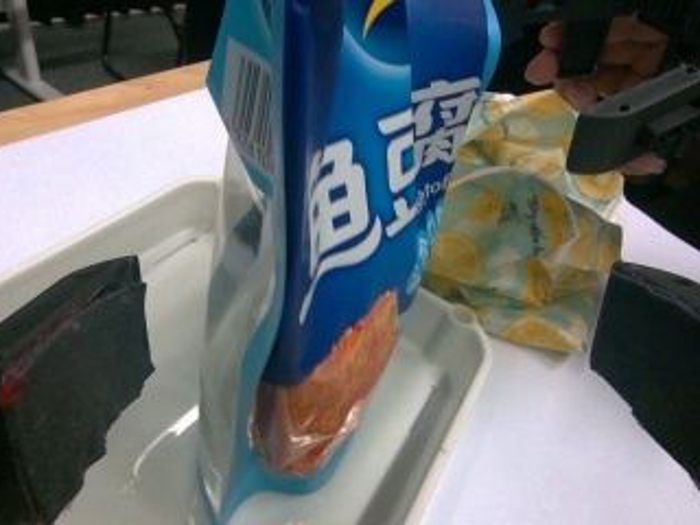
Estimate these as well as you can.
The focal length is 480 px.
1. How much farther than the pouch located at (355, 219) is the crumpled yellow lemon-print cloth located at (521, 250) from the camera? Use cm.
13.8
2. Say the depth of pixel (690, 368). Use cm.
7.3
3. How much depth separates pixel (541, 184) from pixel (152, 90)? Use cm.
24.7
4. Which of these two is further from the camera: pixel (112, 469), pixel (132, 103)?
pixel (132, 103)
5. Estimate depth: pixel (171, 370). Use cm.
23.4
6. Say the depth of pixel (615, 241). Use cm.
30.3
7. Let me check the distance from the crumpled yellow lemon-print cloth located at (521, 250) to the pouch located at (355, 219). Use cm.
16.6
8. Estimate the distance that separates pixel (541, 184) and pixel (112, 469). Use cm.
24.2
